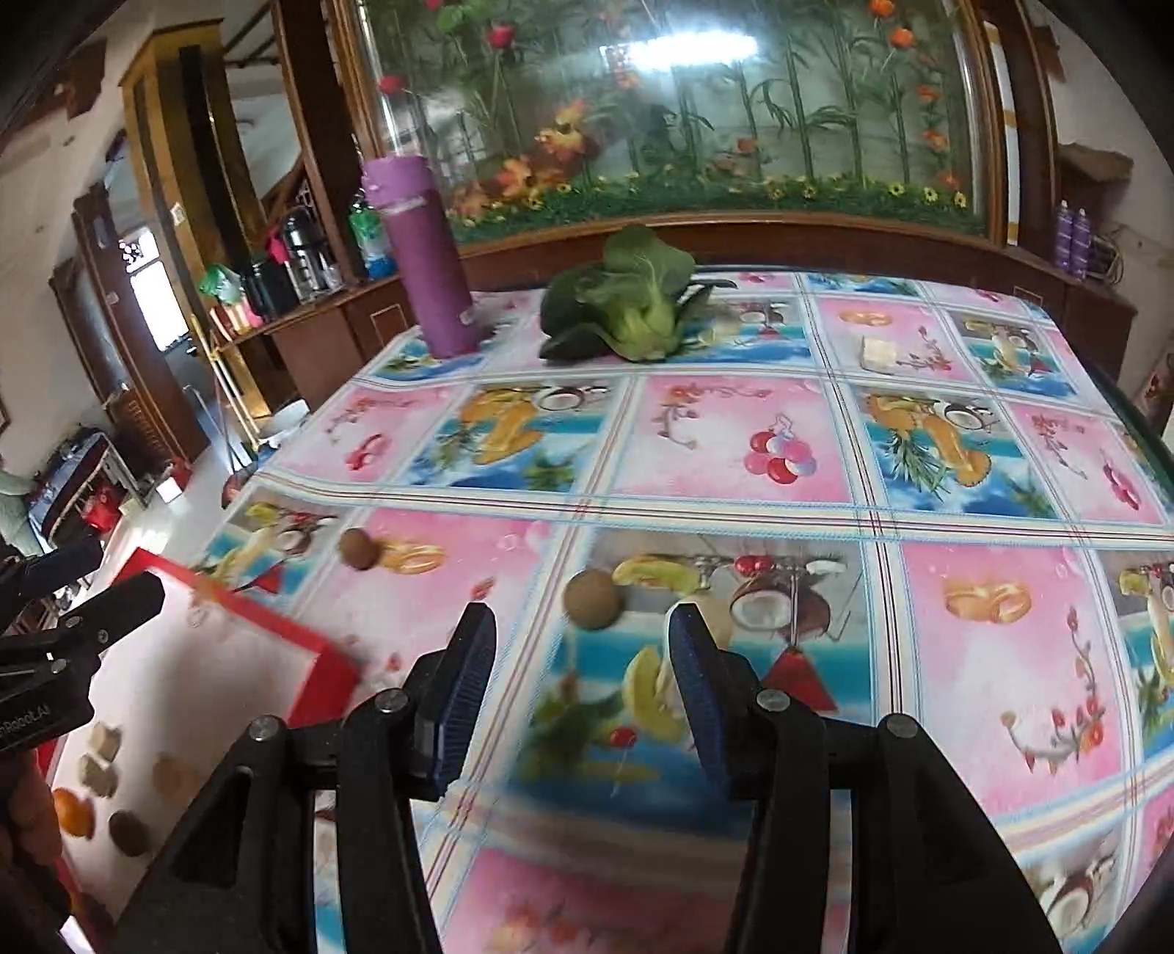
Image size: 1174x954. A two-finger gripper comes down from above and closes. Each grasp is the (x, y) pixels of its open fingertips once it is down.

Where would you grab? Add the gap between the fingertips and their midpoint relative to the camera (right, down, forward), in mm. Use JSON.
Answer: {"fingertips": [[331, 558], [400, 550]], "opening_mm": 49, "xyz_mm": [-120, 32, 227]}

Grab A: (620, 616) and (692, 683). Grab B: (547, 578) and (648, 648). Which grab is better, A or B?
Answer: B

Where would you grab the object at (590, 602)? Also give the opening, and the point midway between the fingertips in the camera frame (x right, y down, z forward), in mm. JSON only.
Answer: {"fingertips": [[542, 626], [646, 593]], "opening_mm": 44, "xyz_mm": [5, 45, 176]}

